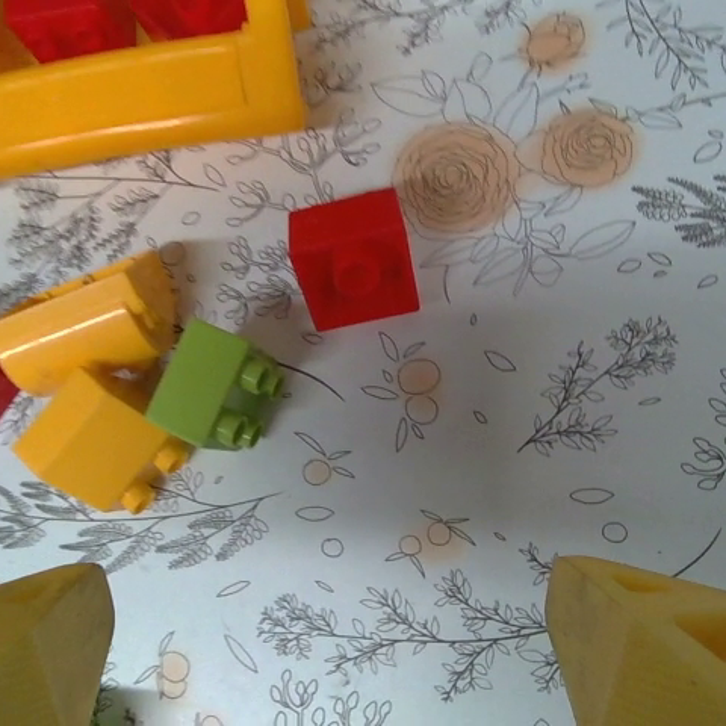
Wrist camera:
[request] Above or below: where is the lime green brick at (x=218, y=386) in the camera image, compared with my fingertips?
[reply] above
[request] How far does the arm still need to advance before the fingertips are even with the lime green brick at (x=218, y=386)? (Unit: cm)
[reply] 7.2
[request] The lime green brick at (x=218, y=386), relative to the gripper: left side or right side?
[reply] left
